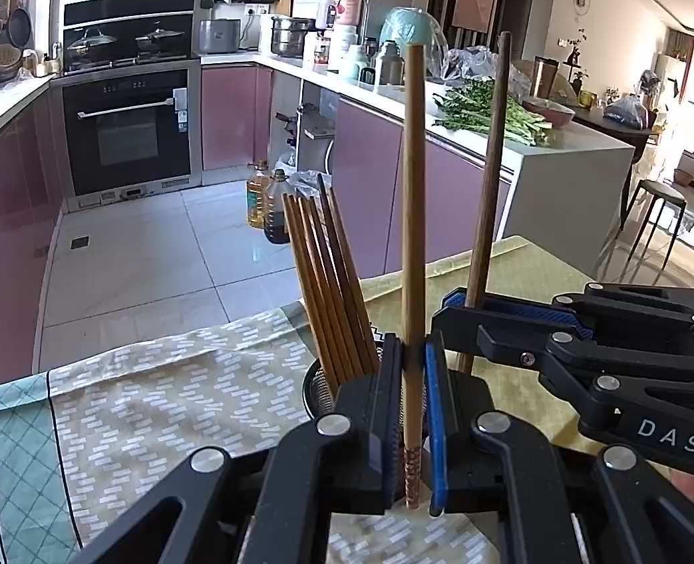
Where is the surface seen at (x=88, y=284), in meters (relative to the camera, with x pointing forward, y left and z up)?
(1.519, 1.125, -0.042)

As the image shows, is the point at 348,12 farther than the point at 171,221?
No

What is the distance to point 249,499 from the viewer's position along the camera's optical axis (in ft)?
0.237

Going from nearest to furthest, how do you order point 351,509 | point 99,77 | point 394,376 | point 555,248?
point 351,509 < point 394,376 < point 555,248 < point 99,77

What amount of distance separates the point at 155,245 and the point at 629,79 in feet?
20.608

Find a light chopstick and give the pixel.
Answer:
(413, 243)

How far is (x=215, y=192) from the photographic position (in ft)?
7.448

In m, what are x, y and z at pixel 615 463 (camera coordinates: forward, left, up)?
(0.060, -0.049, -0.037)

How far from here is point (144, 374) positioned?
34.1cm

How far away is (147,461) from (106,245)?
5.990ft

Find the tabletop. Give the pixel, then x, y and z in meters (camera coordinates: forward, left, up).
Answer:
[140,409], at (0.312, 0.182, -0.112)

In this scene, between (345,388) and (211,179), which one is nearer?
(345,388)

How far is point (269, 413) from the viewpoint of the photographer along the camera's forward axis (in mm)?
335

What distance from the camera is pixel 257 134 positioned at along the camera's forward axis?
2265mm

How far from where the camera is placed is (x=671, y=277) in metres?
2.377

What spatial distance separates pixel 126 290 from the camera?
1526mm

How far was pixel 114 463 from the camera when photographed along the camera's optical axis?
0.882ft

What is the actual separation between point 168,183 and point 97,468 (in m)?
2.229

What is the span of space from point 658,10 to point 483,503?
7.026 meters
